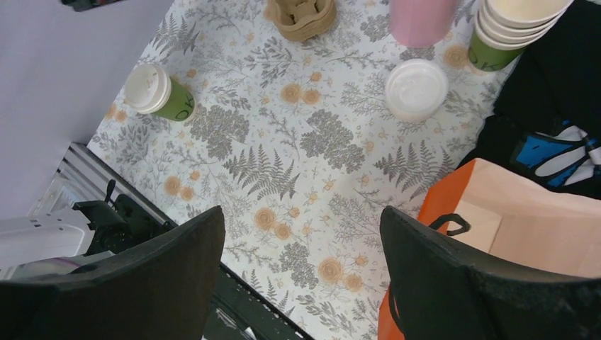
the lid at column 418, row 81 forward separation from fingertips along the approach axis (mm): 335
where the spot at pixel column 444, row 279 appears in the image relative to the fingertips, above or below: below
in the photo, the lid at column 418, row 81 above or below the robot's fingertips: above
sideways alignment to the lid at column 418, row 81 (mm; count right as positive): 180
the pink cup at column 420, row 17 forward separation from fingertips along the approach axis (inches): 15.0
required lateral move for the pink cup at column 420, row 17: right
